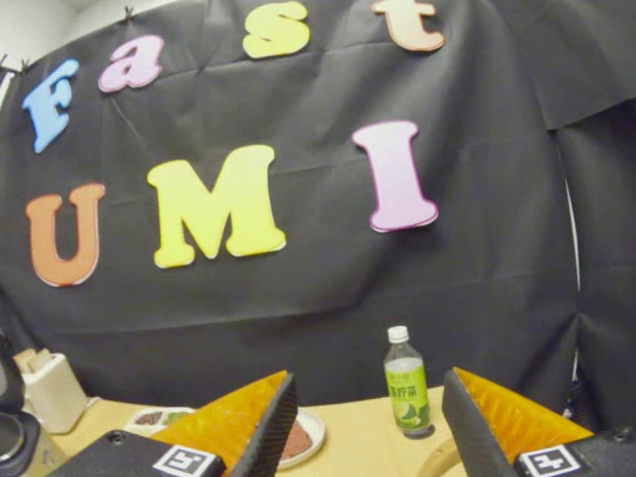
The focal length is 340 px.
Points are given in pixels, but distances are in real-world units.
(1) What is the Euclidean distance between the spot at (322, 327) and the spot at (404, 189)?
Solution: Roughly 42.8cm in a straight line.
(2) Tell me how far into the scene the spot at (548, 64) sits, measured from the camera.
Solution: About 59.8cm.
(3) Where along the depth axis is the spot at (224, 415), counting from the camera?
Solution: Close to 10.2cm.
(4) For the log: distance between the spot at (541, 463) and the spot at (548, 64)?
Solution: They're about 97.7cm apart.
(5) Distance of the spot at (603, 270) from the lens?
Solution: It's 58.7cm away.
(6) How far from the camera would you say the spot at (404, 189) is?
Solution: Depth: 75.5cm.
